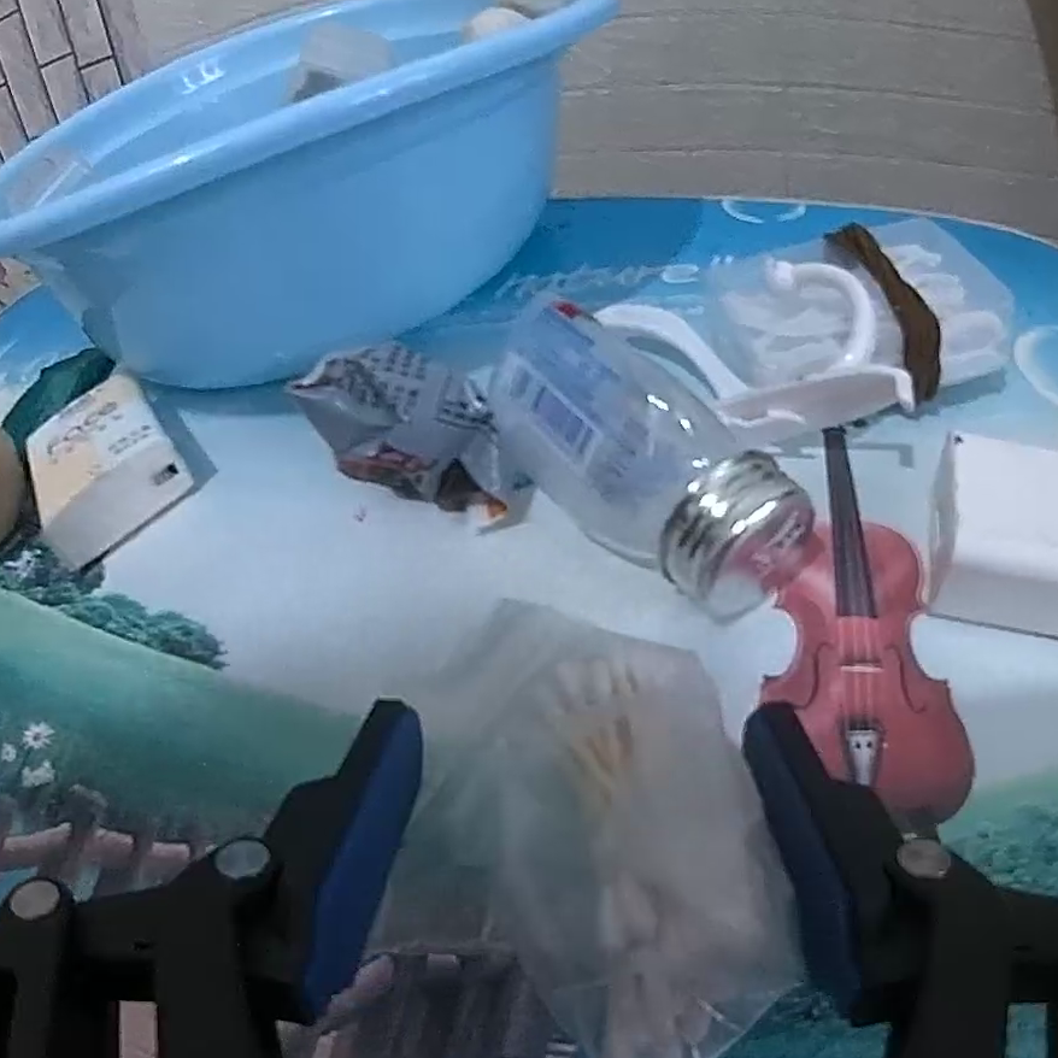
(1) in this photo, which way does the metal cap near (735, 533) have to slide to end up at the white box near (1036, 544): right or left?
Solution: right
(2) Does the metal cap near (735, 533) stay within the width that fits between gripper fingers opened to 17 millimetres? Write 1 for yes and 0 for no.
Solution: 0
